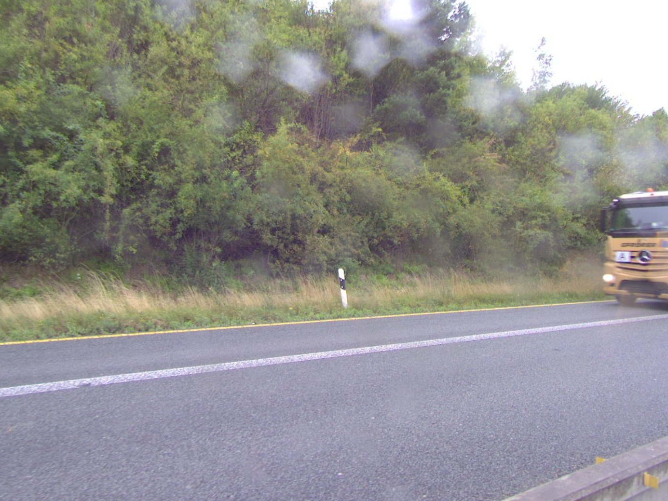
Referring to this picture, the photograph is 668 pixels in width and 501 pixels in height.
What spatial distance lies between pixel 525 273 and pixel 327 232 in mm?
8508

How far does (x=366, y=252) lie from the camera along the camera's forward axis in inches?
645

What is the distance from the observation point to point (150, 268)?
11763 millimetres

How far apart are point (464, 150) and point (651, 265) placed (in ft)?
27.2

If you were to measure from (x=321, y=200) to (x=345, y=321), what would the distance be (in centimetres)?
663

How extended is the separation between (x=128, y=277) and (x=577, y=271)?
17.5m

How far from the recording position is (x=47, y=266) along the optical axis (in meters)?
10.4

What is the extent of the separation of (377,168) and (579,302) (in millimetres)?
7785

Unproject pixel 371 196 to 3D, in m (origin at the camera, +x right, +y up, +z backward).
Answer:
(1.25, 1.77, -16.45)

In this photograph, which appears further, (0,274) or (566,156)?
(566,156)

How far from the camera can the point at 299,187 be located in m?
14.8

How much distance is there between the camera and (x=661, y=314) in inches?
475

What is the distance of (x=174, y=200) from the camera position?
12.6 meters

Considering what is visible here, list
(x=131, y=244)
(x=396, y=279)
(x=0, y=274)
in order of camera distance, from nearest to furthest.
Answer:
(x=0, y=274), (x=131, y=244), (x=396, y=279)

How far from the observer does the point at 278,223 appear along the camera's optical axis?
13371 millimetres

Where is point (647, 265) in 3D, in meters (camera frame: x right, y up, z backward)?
(9.33, -0.44, -15.10)

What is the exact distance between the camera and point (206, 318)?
9.03 m

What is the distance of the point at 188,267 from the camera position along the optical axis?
38.9 ft

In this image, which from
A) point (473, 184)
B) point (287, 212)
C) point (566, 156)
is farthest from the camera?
point (566, 156)

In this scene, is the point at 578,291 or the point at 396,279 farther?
the point at 578,291

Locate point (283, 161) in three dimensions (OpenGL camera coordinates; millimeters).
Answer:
(-1497, 2524, -13891)

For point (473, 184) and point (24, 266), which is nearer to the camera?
point (24, 266)

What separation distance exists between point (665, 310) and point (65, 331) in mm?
14026
